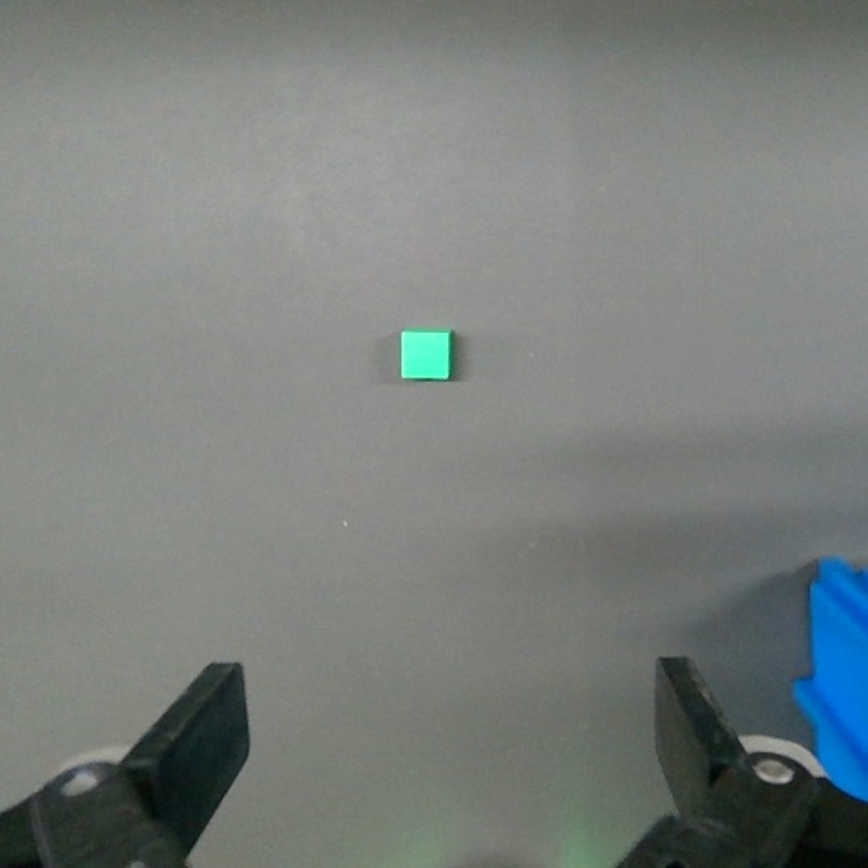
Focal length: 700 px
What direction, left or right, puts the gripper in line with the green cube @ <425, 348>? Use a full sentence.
To line up with the green cube @ <425, 348>, the gripper must shift left.
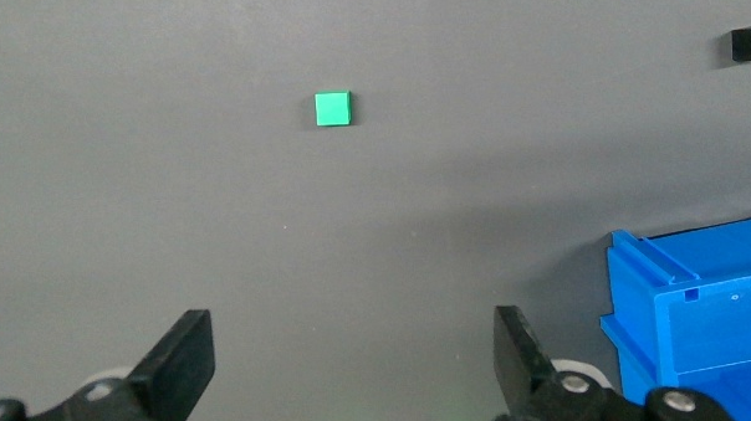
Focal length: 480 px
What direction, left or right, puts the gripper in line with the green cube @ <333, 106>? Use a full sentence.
To line up with the green cube @ <333, 106>, the gripper must shift left.
